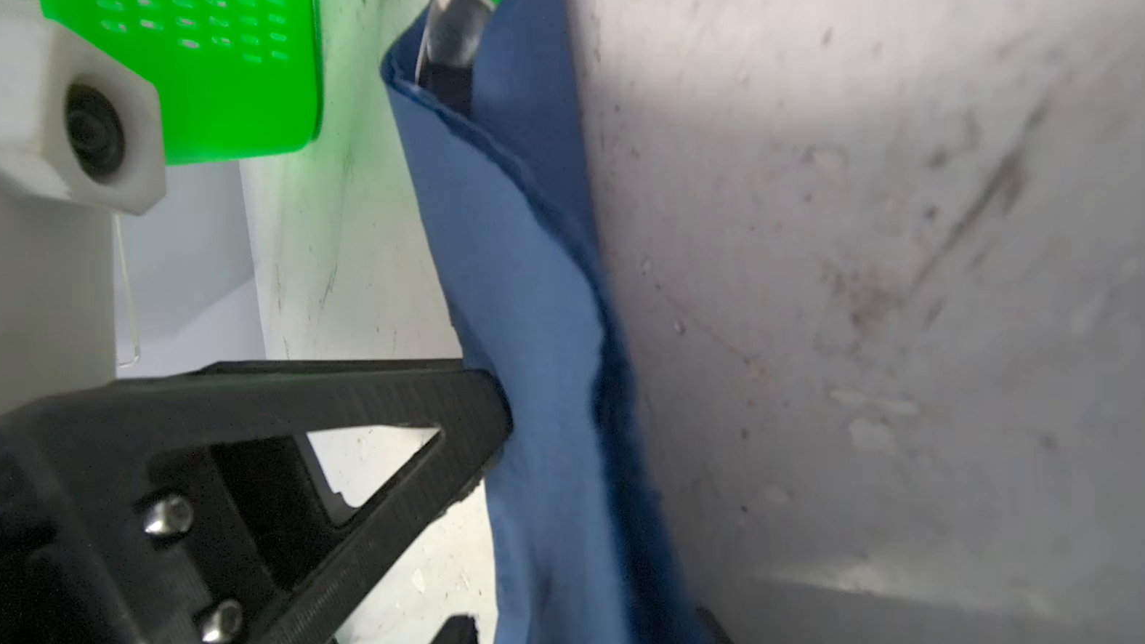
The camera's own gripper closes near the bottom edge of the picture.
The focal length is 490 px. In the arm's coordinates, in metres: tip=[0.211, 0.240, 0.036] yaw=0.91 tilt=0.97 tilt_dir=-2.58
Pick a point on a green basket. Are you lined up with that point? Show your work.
Green basket: at (198, 9)
Where the gripper would land if lowered straight down: (648, 592)
Error right in the picture ≈ -0.218 m
Error up in the picture ≈ 0.168 m
Picture right, in the arm's axes = (cos(yaw), sin(yaw)) = (cos(0.91), sin(0.91)) = (0.614, 0.790)
Picture up, in the arm's axes = (-sin(yaw), cos(yaw)) = (-0.790, 0.614)
Move = error right × picture right + error up × picture up = -0.218 × (0.614, 0.790) + 0.168 × (-0.790, 0.614) = (-0.267, -0.069) m
Target = tip + move = (0.211, 0.240) + (-0.267, -0.069) = (-0.056, 0.171) m
Length of the move = √((-0.267)² + (-0.069)²) = 0.276 m
Lined up (within 0.02 m)? 0.276 ≥ 0.02, so no
